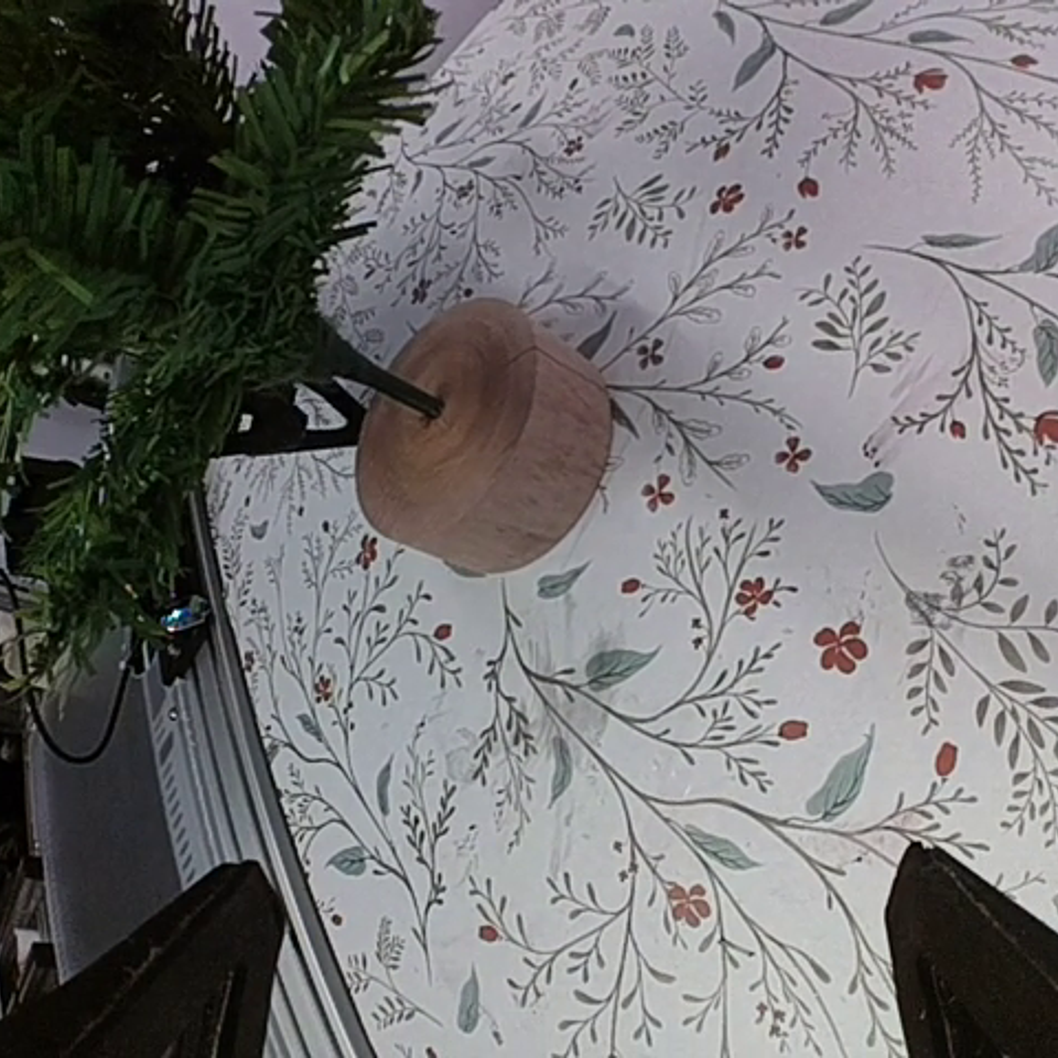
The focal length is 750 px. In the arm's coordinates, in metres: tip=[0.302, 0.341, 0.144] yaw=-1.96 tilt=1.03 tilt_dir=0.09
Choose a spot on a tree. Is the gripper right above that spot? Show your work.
Tree: pixel (84, 203)
Spot straight below the gripper: (867, 854)
Error right in the image ≈ -0.055 m
Error up in the image ≈ 0.114 m
Image right, in the arm's axes = (cos(yaw), sin(yaw)) = (cos(-1.96), sin(-1.96)) = (-0.379, -0.925)
Image up, in the arm's axes = (-sin(yaw), cos(yaw)) = (0.925, -0.379)
Move = error right × image right + error up × image up = -0.055 × (-0.379, -0.925) + 0.114 × (0.925, -0.379) = (0.126, 0.008) m
Target = tip + move = (0.302, 0.341) + (0.126, 0.008) = (0.428, 0.349) m
Length of the move = √(0.126² + 0.008²) = 0.126 m
Lined up (within 0.02 m)? 0.126 ≥ 0.02, so no
